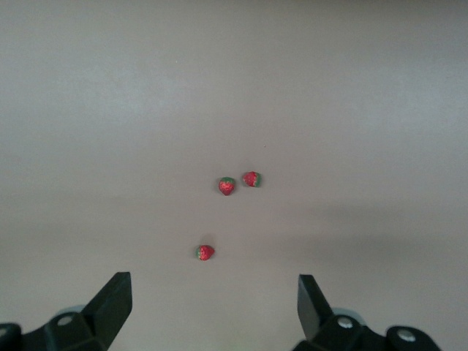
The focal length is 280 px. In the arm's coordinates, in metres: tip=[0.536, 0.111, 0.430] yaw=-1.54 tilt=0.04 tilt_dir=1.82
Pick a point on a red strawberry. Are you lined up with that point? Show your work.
Red strawberry: pixel (227, 186)
Spot straight below the gripper: (236, 179)
Offset right in the picture ≈ -0.019 m
Offset up in the picture ≈ -0.010 m
Picture right, in the arm's axes = (cos(yaw), sin(yaw)) = (cos(-1.54), sin(-1.54)) = (0.031, -1.000)
Picture up, in the arm's axes = (-sin(yaw), cos(yaw)) = (1.000, 0.031)
Move = offset right × picture right + offset up × picture up = -0.019 × (0.031, -1.000) + (-0.010) × (1.000, 0.031) = (-0.011, 0.019) m
Target = tip + move = (0.536, 0.111) + (-0.011, 0.019) = (0.525, 0.130) m
Length of the move = √((-0.011)² + 0.019²) = 0.022 m
Lined up (within 0.02 m)? 0.022 ≥ 0.02, so no
